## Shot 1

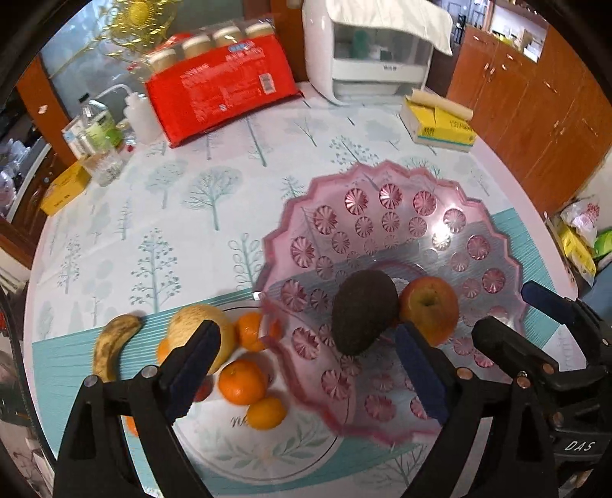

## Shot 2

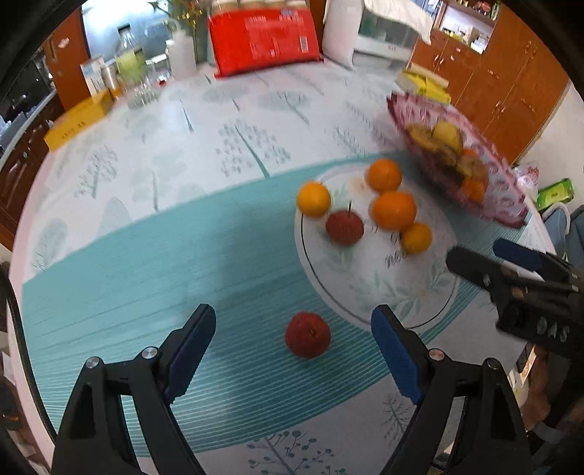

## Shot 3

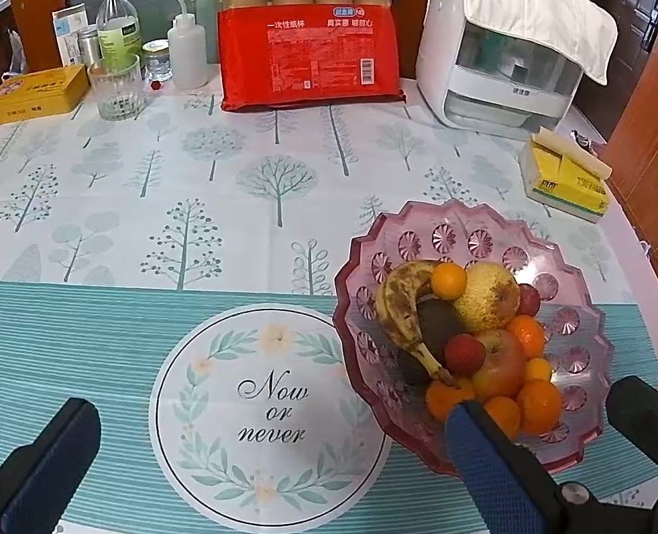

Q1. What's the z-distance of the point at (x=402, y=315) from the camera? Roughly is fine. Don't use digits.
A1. thirty-one centimetres

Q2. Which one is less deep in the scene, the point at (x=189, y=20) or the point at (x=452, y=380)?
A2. the point at (x=452, y=380)

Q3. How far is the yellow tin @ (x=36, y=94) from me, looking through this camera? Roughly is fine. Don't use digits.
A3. fifty-two centimetres

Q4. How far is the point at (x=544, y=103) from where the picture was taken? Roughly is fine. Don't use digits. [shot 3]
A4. fifty-eight centimetres

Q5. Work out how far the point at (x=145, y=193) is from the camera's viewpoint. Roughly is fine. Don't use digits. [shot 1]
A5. thirty-three centimetres

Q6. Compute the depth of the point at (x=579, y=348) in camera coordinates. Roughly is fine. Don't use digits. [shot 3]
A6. thirty-five centimetres

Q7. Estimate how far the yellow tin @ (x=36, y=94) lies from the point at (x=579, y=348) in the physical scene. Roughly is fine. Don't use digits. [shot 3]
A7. eighty-four centimetres

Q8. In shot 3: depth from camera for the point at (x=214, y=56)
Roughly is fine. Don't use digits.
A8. sixty-seven centimetres

